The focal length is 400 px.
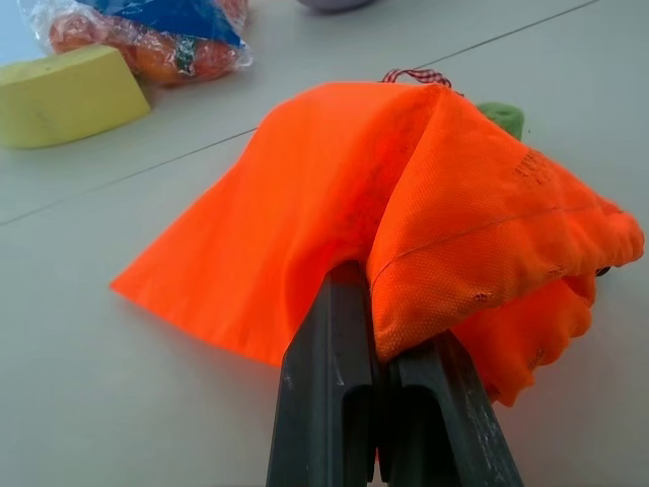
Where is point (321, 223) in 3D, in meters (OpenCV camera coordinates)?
(0.000, -0.005, 0.090)

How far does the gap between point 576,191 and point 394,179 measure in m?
0.043

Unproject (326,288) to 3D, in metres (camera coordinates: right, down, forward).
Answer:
(0.000, 0.008, 0.075)

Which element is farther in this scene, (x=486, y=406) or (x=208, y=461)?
(x=208, y=461)

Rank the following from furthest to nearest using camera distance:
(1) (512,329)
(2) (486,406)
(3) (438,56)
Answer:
1. (3) (438,56)
2. (1) (512,329)
3. (2) (486,406)

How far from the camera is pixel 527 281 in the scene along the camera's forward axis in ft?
0.225

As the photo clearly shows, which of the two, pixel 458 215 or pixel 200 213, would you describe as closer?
pixel 458 215

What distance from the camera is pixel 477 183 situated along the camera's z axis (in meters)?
0.073

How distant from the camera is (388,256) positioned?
0.226 ft

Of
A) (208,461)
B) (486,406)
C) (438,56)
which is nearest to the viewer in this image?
(486,406)

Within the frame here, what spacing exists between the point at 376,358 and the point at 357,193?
3.9cm

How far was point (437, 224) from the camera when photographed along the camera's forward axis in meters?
0.069

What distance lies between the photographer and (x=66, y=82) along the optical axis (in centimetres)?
28.5

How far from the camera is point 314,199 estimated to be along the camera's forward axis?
9.6 centimetres

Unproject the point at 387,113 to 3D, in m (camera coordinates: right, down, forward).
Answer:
(0.014, -0.029, 0.087)

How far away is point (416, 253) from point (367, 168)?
0.028 m

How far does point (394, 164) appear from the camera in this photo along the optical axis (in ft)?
0.284

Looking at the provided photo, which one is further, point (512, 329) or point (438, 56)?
point (438, 56)

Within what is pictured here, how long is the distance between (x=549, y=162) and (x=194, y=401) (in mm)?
118

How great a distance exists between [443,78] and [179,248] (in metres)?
0.191

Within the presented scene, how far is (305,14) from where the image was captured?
0.417 m

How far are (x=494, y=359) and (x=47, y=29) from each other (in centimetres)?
40.5

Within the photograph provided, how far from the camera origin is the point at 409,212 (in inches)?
2.77
